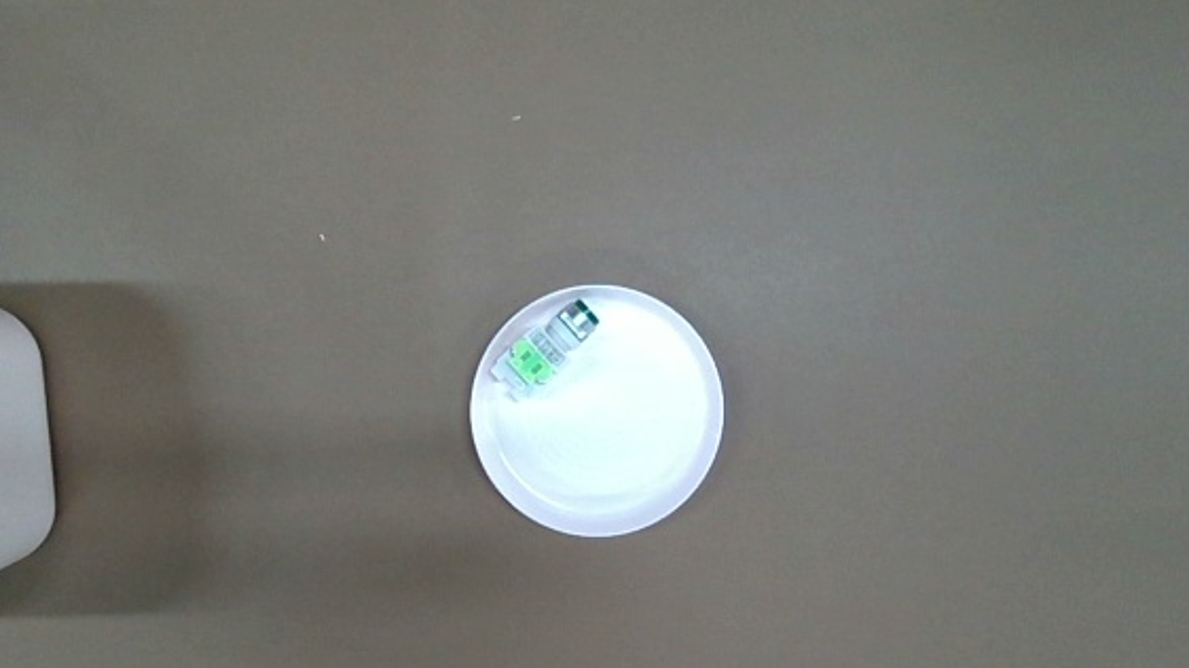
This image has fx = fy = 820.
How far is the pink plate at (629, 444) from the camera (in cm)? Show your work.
Real span ~ 18.5 cm
Opposite edges: (470, 412), (722, 412)
Span in the image = 722 - 470 = 252 px
Distance from the camera = focal length * real span / span in the image = 820 * 18.5 / 252 = 60.2 cm
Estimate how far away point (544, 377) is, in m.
0.58
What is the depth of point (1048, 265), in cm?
59.4
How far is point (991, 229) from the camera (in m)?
0.59
